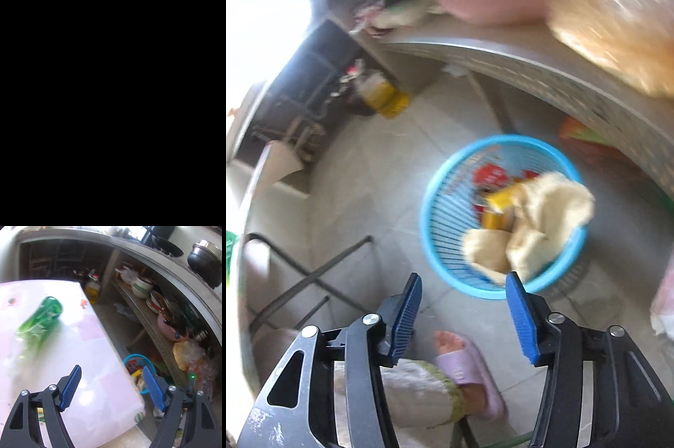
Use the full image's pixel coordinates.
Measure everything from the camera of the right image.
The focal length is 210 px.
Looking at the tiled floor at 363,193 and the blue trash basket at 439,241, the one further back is the tiled floor.
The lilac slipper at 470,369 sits forty-one centimetres from the camera.
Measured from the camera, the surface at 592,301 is thirty-five centimetres away.
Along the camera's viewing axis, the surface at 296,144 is one hundred twenty-one centimetres out.
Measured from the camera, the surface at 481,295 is twenty-seven centimetres away.
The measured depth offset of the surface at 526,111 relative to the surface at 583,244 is eighteen centimetres.
